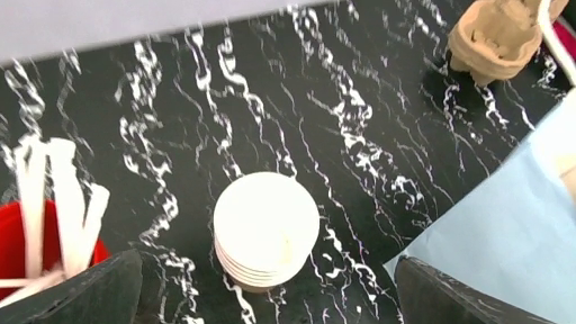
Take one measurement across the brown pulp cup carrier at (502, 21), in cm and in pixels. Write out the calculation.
True span ≈ 10.5 cm
Endpoints: (474, 2), (538, 46)
Span in the image = √((538 − 474)² + (46 − 2)²) = 78 px
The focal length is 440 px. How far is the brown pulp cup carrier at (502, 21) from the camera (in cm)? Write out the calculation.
Distance = focal length × true span / span in the image = 440 × 10.5 / 78 = 59.2 cm
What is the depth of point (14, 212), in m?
0.345
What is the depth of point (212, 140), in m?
0.553
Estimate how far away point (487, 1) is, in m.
0.606
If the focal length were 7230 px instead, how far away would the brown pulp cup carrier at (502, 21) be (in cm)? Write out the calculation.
Distance = focal length × true span / span in the image = 7230 × 10.5 / 78 = 973.3 cm
